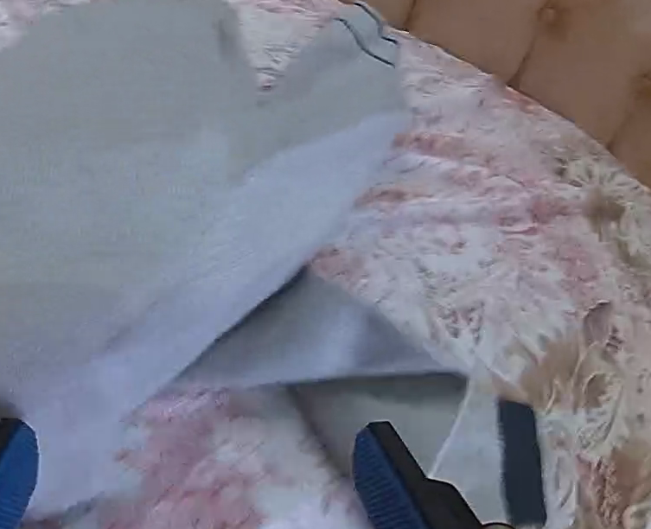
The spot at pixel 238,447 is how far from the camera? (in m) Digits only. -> 0.187
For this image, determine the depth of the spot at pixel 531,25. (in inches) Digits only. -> 19.2
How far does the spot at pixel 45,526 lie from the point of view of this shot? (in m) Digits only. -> 0.144
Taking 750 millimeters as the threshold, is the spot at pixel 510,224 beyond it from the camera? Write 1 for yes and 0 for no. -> 0
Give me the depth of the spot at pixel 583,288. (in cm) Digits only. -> 31.5
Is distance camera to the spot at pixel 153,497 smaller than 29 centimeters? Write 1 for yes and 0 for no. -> 1
